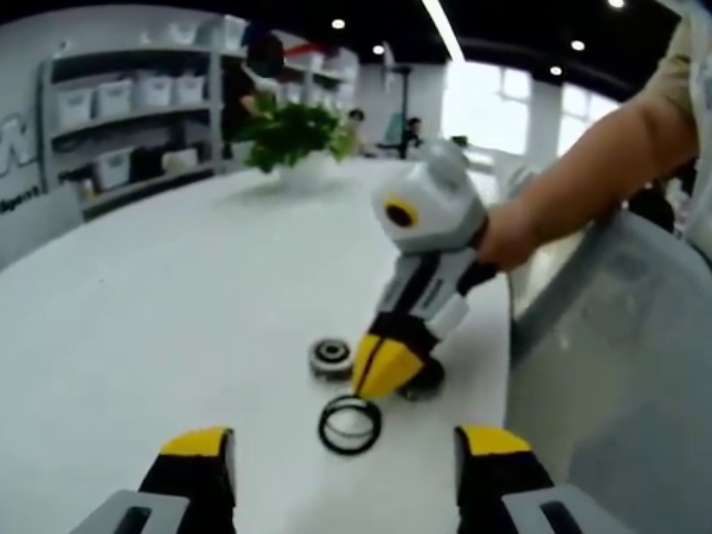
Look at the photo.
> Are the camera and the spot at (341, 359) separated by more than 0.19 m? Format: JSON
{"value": true}
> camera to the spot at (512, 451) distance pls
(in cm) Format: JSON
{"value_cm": 7.8}
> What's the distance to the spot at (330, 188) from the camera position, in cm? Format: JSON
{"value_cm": 92.3}
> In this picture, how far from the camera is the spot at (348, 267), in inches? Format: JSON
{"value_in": 17.0}
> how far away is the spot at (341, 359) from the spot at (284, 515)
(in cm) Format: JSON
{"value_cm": 13.7}
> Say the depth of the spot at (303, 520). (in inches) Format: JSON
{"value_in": 5.1}
